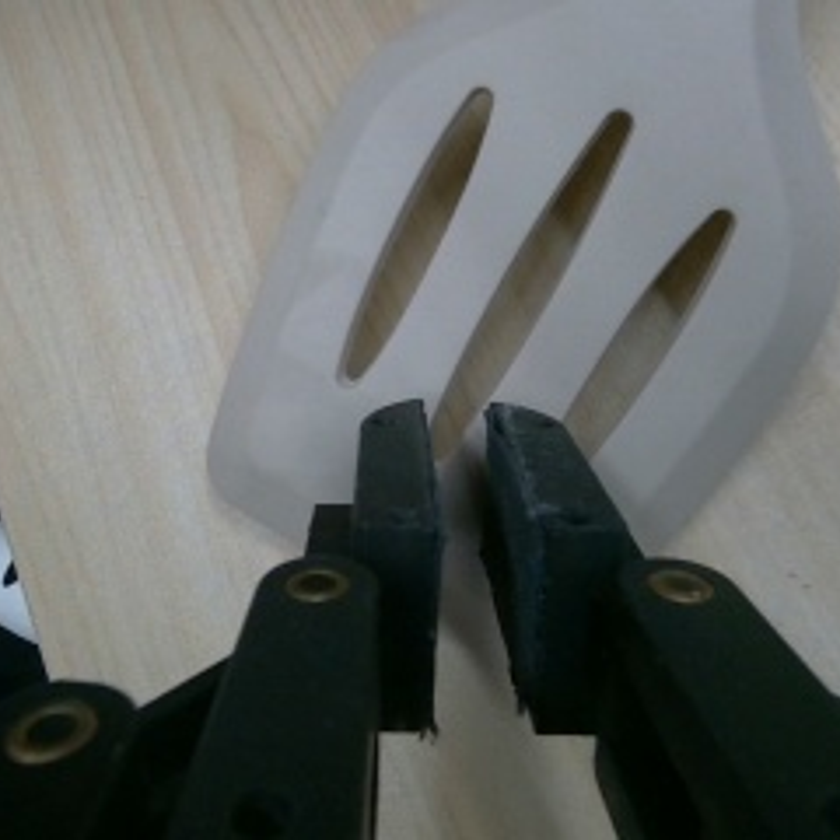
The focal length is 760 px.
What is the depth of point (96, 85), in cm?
14.7
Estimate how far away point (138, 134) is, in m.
0.143
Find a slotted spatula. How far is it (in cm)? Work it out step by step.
Position in the image: (558, 239)
Edge pixels: (271, 264), (838, 275)
Size in the image = √((838 − 271)² + (275 − 264)²) = 567 px
True size ≈ 9.1 cm
Depth = focal length × true size / size in the image = 760 × 9.1 / 567 = 12.2 cm
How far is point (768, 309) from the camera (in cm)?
11.7
